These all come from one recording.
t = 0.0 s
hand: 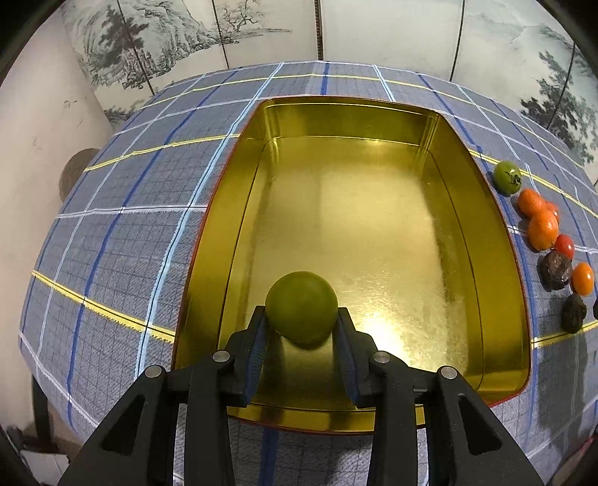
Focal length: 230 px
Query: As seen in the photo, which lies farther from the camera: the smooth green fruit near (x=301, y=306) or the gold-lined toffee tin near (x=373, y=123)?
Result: gold-lined toffee tin
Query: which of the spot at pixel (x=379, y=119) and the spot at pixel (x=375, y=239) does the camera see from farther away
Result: spot at pixel (x=379, y=119)
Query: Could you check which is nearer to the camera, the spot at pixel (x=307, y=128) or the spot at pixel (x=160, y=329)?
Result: spot at pixel (x=160, y=329)
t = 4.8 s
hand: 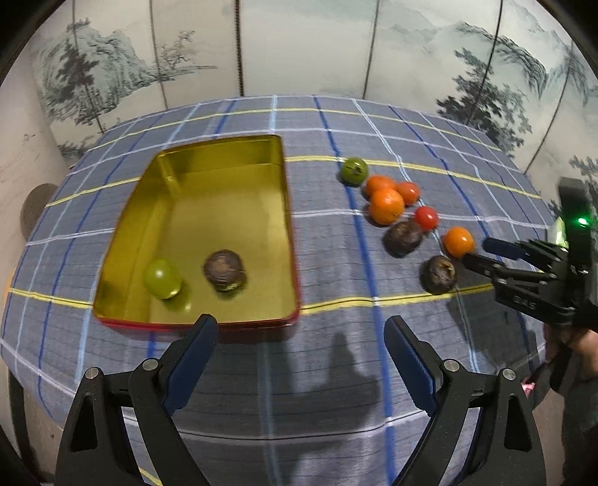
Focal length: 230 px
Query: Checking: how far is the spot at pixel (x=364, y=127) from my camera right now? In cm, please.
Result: 39.8
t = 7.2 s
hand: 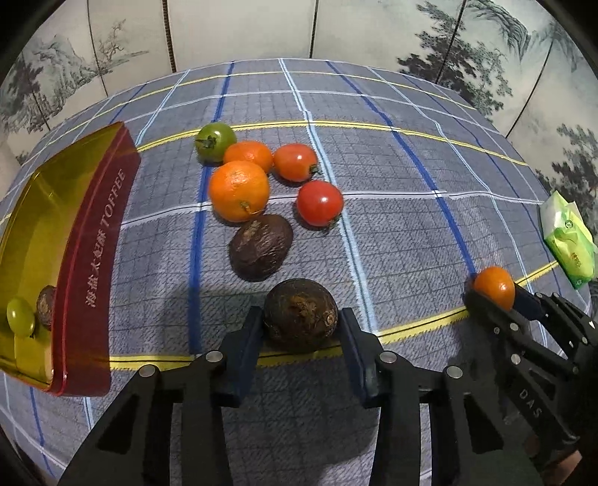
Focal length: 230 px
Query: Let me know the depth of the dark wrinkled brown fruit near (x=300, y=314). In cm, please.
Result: 10.4
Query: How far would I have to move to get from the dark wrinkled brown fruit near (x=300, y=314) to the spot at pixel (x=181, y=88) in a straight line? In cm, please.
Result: 41.6
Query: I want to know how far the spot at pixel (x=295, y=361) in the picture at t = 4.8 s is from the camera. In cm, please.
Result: 16.7
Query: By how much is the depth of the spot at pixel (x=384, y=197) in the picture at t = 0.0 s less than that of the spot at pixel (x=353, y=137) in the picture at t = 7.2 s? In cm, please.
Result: 4.5
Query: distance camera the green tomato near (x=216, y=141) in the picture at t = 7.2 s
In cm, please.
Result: 15.9
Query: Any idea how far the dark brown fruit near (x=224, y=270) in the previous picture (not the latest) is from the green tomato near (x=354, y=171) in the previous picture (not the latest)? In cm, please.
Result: 19.0
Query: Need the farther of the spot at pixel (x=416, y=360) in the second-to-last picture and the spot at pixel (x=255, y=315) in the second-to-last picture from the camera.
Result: spot at pixel (x=255, y=315) in the second-to-last picture
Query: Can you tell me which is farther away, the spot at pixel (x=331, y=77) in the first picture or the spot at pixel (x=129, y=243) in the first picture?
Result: spot at pixel (x=331, y=77) in the first picture
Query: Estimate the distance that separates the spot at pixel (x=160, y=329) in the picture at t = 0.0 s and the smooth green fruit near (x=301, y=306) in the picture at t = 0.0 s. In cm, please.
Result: 11.1
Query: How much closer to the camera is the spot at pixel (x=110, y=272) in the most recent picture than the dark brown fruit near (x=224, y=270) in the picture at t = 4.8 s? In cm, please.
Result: 6.0
